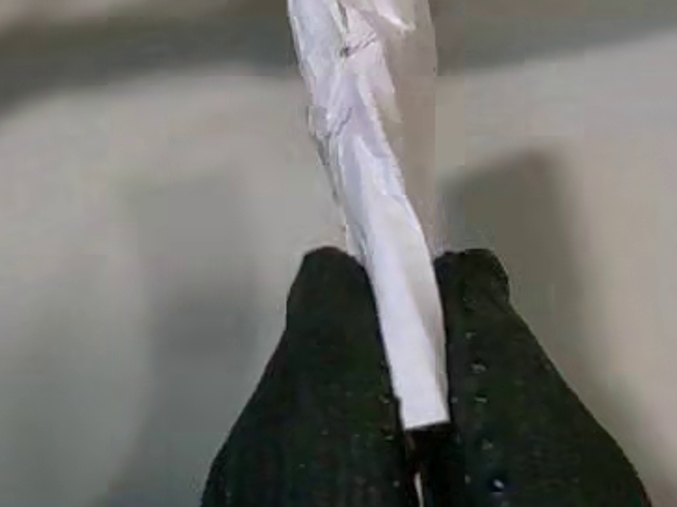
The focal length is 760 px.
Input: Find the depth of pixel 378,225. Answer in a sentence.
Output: Pixel 378,225 is at a depth of 8.1 cm.
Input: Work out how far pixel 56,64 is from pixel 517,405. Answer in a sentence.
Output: Measured in 3D, the distance from pixel 56,64 to pixel 517,405 is 20.4 cm.
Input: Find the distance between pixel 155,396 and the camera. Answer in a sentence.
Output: The range from the camera to pixel 155,396 is 14.5 cm.
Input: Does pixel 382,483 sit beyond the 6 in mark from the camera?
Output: no
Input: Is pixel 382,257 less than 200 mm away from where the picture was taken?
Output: yes
